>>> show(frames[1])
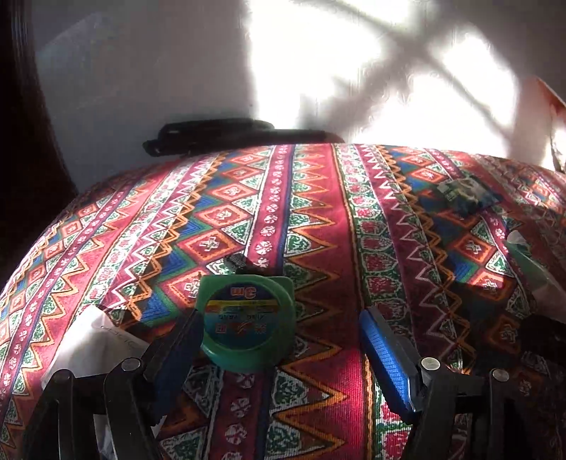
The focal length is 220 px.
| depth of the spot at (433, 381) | 52 mm |
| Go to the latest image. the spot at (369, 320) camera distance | 102 mm |
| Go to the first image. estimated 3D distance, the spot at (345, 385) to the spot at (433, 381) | 67 mm |
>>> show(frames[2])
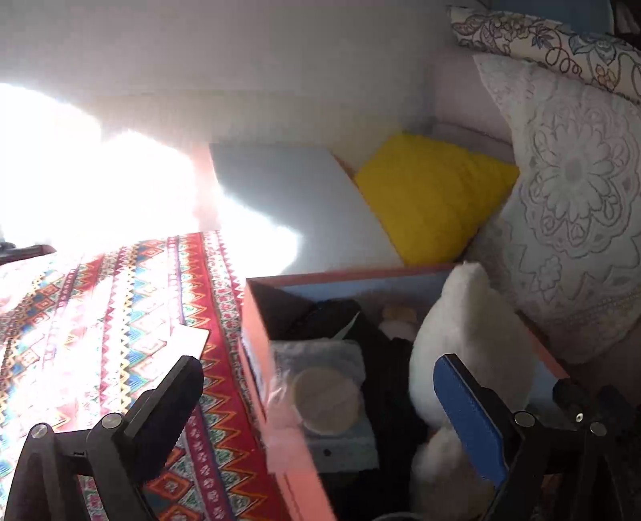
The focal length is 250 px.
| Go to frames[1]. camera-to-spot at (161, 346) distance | 74 mm |
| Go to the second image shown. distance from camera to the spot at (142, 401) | 62 mm |
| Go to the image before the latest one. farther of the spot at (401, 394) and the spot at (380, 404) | The spot at (380, 404) |
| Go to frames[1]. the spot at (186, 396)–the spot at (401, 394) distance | 122 mm |
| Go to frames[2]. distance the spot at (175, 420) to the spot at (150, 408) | 13 mm |
